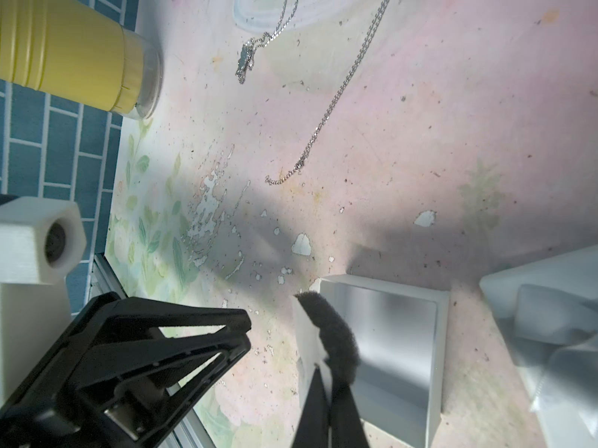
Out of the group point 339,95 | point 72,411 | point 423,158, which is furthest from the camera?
point 339,95

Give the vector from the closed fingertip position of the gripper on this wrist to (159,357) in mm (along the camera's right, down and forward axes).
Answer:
(-80, 10, 41)

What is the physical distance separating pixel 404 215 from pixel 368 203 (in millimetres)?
26

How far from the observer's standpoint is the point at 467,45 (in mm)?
137

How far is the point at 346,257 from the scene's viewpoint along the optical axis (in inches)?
7.23

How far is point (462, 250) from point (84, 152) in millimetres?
642

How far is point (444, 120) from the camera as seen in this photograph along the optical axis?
0.143 metres

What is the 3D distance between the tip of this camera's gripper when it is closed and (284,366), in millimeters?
145

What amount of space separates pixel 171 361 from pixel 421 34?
0.229 m

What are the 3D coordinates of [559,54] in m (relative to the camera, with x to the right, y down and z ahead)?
(0.125, -0.076, 0.111)

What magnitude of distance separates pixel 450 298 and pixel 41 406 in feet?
0.644

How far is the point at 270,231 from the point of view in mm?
238

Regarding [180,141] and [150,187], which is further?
[150,187]

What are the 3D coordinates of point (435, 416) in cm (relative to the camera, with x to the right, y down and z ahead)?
(7.7, 10.1, 13.1)

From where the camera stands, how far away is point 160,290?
386 millimetres

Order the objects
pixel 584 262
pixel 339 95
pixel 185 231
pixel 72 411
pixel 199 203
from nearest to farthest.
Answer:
pixel 584 262
pixel 72 411
pixel 339 95
pixel 199 203
pixel 185 231

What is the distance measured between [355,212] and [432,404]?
0.380ft

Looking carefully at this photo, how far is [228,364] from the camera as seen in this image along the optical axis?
15.7cm

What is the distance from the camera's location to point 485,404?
12.4 centimetres

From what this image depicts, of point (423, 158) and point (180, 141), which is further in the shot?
point (180, 141)

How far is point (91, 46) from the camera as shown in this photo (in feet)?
1.097

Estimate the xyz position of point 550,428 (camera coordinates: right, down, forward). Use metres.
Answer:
(0.106, 0.081, 0.093)

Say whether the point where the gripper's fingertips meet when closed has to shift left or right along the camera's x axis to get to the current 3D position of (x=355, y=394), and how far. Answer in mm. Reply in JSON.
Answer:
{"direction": "right", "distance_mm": 25}

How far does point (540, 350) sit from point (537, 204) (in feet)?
0.210

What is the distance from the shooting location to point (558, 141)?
110 mm

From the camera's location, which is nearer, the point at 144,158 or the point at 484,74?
the point at 484,74

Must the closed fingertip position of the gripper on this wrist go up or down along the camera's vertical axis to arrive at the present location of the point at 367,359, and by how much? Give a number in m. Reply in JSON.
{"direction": "down", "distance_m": 0.026}
